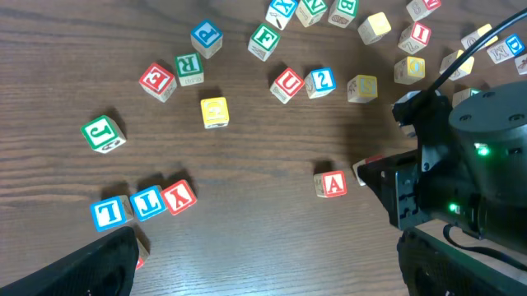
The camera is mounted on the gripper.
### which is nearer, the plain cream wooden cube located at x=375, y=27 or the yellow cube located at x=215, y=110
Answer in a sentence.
The yellow cube is nearer.

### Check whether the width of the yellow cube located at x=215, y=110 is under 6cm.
yep

